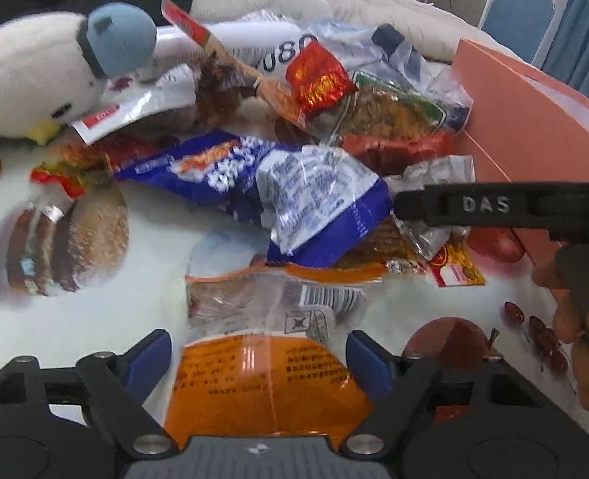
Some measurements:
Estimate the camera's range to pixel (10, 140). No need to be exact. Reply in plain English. The depth of pixel (10, 140) is 0.24 meters.
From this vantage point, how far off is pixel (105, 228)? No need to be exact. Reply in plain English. From the viewpoint of this photo, pixel (105, 228) is 0.20 meters away.
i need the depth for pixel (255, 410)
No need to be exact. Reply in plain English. The estimated depth of pixel (255, 410) from the camera is 0.11 meters.
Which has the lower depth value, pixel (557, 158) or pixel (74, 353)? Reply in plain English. Pixel (557, 158) and pixel (74, 353) differ in depth, and the closer of them is pixel (74, 353).
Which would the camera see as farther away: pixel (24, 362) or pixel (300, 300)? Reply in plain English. Comparing pixel (300, 300) and pixel (24, 362), the more distant object is pixel (300, 300).
